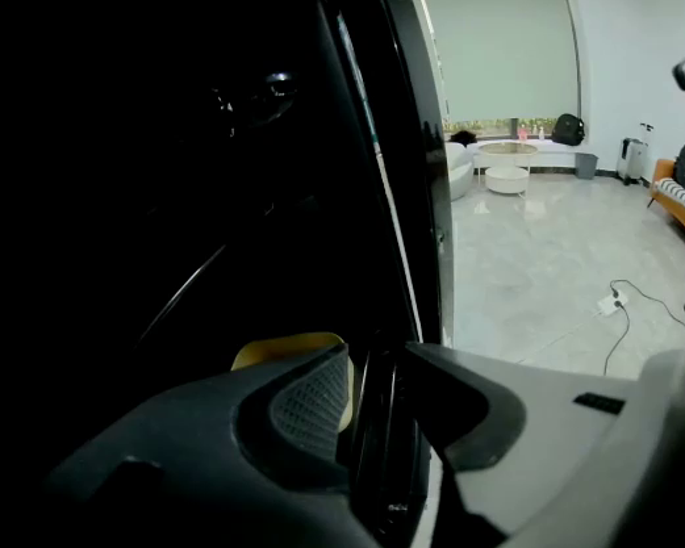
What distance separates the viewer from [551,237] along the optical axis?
95.4 centimetres

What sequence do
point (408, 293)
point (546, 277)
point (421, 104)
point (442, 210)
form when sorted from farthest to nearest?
point (546, 277), point (408, 293), point (442, 210), point (421, 104)

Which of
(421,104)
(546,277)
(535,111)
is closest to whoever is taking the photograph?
(421,104)

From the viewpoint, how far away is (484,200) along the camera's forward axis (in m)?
1.549

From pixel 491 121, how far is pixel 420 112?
2.987 m

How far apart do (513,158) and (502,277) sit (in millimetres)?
1328

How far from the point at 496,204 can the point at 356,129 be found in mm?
2026

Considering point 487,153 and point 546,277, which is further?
point 487,153

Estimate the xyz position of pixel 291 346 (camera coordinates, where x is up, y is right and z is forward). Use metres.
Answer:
(-0.100, -0.071, 0.270)

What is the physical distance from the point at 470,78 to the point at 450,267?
2.871 m

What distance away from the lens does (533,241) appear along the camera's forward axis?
1.014m

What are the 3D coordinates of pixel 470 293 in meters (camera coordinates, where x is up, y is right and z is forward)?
(-0.129, 0.712, 0.985)

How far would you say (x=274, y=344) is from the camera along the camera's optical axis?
27.6cm

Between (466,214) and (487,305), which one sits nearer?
(487,305)

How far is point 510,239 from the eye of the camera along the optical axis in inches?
43.68

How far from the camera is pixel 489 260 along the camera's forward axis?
107.4 centimetres

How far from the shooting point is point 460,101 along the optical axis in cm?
161.1

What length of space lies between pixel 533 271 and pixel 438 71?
2.491m

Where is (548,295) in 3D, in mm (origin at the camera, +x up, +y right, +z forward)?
(-157, 1101, 743)

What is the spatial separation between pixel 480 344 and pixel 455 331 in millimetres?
137

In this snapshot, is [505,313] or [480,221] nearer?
[505,313]

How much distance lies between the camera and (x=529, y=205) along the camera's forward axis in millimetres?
1259

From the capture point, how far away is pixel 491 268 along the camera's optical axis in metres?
1.032
